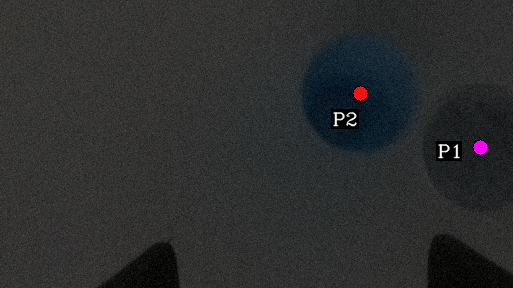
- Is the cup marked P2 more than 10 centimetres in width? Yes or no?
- No.
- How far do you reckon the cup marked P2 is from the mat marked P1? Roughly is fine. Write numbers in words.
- Ten centimetres.
